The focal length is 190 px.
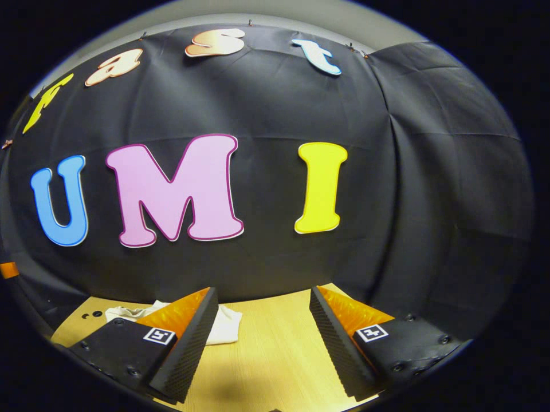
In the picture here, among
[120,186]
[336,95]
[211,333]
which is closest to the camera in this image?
[120,186]

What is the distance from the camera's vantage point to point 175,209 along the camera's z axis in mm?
405

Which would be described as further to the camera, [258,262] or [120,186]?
[258,262]

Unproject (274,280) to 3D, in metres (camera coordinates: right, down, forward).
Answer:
(0.002, 0.288, 0.584)

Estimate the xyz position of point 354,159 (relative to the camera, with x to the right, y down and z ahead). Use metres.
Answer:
(0.279, -0.184, 0.580)

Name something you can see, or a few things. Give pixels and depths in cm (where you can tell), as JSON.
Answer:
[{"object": "black cloth wall", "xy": [256, 263], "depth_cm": 53.5}, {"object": "table", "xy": [267, 355]}]

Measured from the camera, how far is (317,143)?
520 millimetres

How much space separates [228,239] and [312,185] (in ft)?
0.979

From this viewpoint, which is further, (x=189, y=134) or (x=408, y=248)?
(x=408, y=248)

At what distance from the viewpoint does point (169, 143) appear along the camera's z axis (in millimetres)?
377

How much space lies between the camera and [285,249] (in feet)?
1.814

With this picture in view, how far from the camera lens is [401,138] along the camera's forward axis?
607mm

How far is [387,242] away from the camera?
0.666m

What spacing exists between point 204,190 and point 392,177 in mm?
702

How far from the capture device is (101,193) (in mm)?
320

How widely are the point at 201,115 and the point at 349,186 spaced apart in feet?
1.698

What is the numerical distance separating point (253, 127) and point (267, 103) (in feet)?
0.335

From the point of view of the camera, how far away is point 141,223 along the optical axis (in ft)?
1.242
